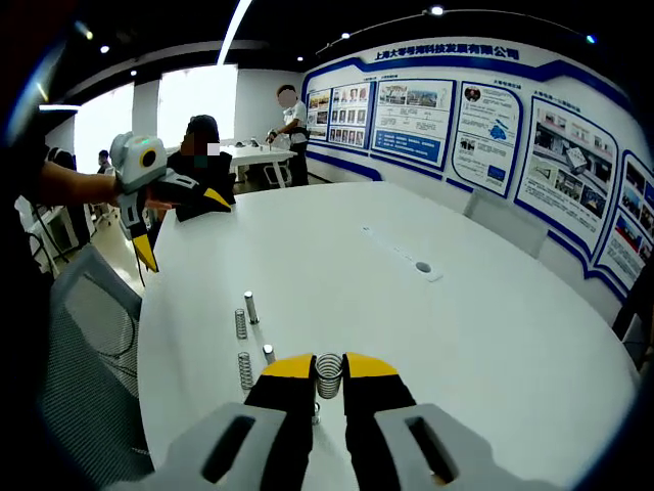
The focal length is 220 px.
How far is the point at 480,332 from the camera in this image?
308mm

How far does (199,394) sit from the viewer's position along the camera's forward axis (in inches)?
7.49

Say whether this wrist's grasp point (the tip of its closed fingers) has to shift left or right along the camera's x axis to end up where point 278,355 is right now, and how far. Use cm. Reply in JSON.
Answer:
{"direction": "left", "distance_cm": 7.5}

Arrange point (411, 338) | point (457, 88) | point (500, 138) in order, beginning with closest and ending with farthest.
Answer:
point (411, 338), point (500, 138), point (457, 88)

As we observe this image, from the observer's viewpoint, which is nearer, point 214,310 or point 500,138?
point 214,310

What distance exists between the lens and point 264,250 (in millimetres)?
485

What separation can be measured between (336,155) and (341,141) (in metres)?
0.310

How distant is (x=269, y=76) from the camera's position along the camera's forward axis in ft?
11.071

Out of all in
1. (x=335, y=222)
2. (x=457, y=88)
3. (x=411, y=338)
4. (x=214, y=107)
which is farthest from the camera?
(x=214, y=107)

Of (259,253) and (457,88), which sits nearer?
(259,253)

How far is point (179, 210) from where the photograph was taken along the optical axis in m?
0.572

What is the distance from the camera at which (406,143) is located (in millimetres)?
2266

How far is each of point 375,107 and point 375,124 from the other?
0.249 m

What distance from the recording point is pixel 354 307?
1.172 feet

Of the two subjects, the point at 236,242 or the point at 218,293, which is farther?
the point at 236,242

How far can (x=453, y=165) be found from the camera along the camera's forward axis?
1836mm

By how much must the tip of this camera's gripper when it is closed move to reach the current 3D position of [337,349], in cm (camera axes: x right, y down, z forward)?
(0.6, 7.4, 15.8)

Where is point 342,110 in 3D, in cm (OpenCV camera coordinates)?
(20.1, -236.7, 303.4)

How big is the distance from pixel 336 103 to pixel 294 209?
342.9 centimetres

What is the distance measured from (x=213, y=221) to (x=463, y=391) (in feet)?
2.415

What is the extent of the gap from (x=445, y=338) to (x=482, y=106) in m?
2.195

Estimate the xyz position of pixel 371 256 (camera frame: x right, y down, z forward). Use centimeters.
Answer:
(9.5, 0.7, 50.0)

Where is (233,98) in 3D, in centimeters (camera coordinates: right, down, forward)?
(-202.2, -320.9, 329.8)

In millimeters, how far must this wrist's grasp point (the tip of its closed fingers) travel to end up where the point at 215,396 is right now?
199

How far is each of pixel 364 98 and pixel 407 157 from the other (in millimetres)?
1203

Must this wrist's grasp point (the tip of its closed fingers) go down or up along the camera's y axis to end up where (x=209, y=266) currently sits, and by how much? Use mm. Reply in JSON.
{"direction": "up", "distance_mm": 33}

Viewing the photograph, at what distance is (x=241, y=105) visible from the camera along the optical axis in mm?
3479
